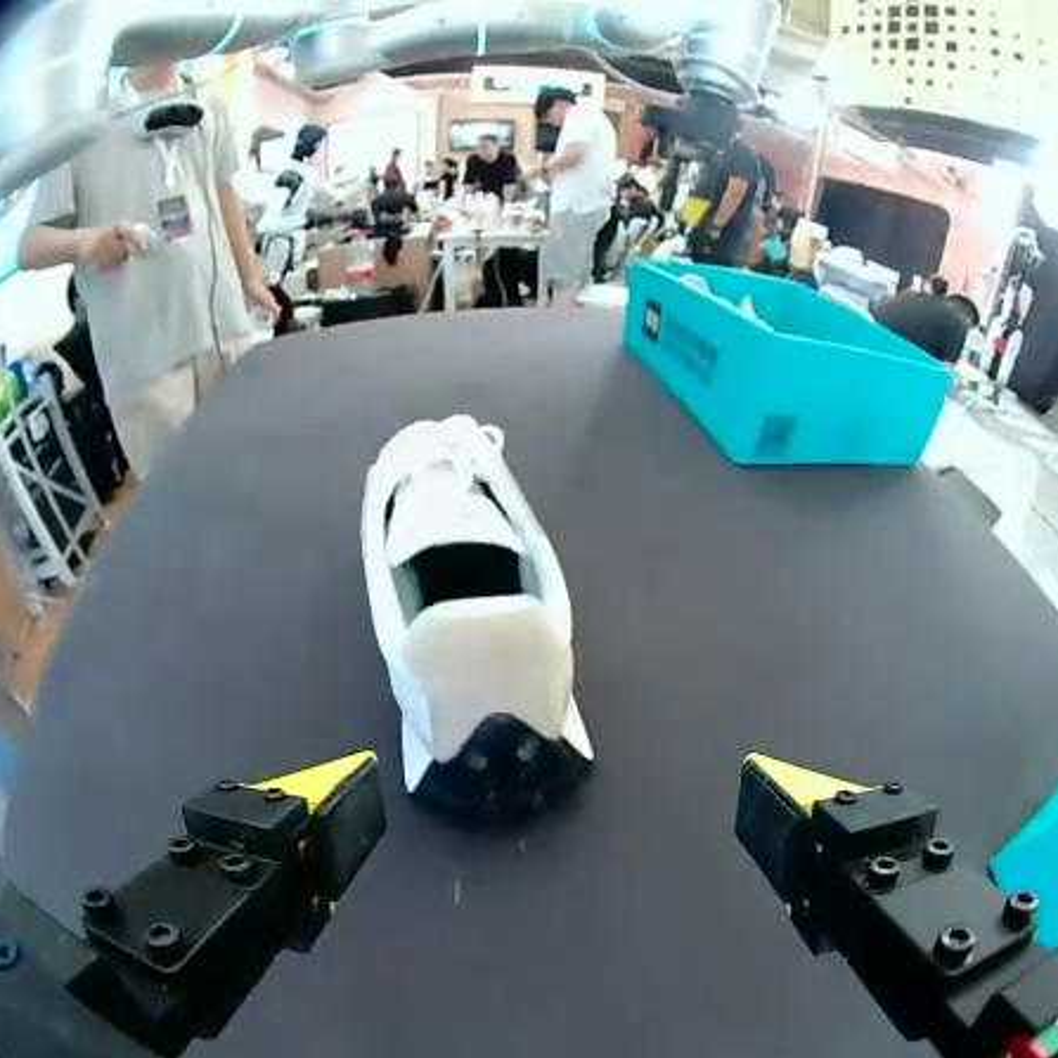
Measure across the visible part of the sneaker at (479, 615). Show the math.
Physical size ≈ 8.7 cm
Opposite edges: (374, 637), (569, 597)
Size in pixels = √((569 - 374)² + (637 - 597)²) = 199 px
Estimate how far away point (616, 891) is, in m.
0.197
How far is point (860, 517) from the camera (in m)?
0.420
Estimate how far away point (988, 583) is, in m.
0.368
